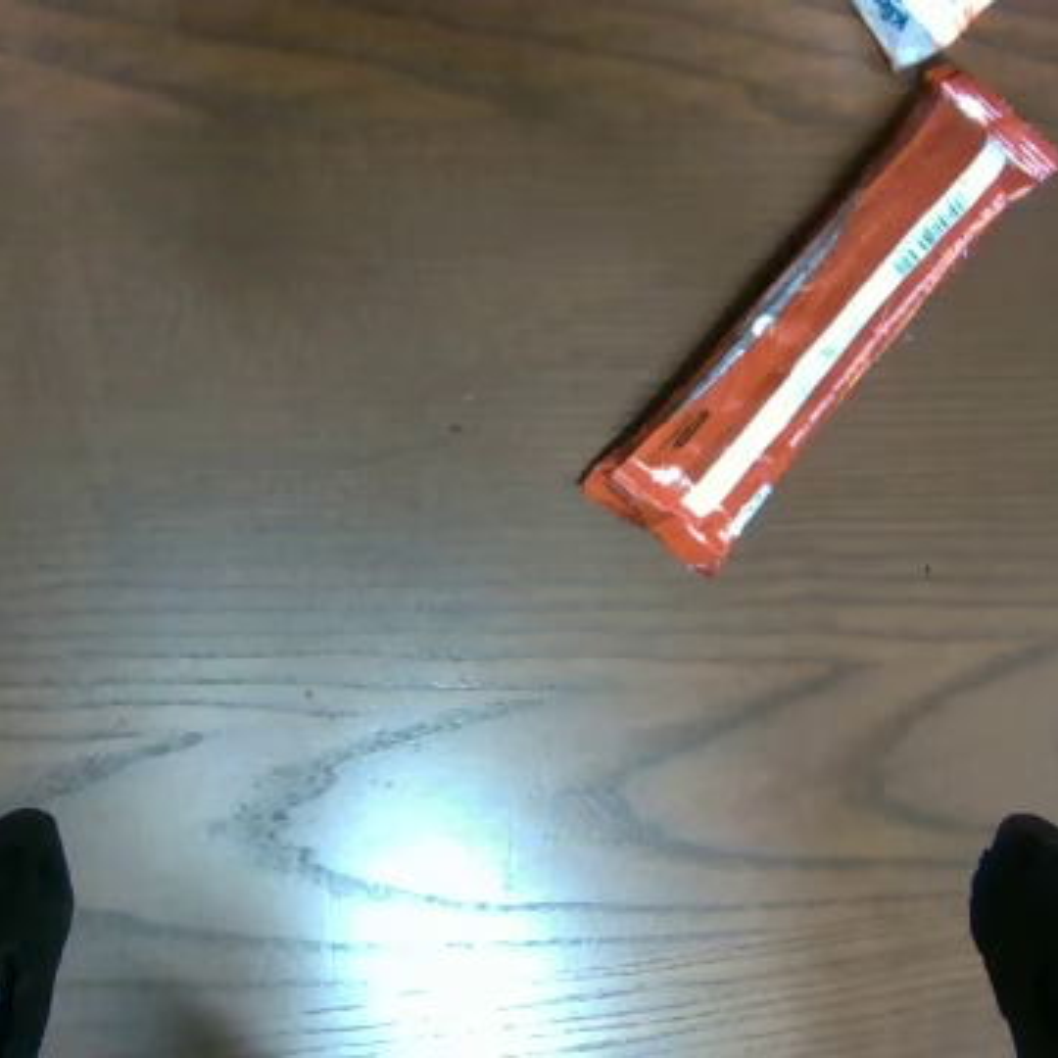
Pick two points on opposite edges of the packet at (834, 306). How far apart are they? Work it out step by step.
Actual size ≈ 17.2 cm
Edge pixels: (647, 527), (1007, 103)
Size in the image = √((1007 - 647)² + (527 - 103)²) = 556 px
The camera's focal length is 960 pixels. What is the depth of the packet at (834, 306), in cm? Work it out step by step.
Distance = focal length × actual size / size in the image = 960 × 17.2 / 556 = 29.7 cm
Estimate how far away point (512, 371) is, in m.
0.298
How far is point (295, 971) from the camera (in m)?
0.304
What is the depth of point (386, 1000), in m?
0.312
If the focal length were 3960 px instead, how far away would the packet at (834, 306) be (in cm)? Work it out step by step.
Distance = focal length × actual size / size in the image = 3960 × 17.2 / 556 = 122.5 cm
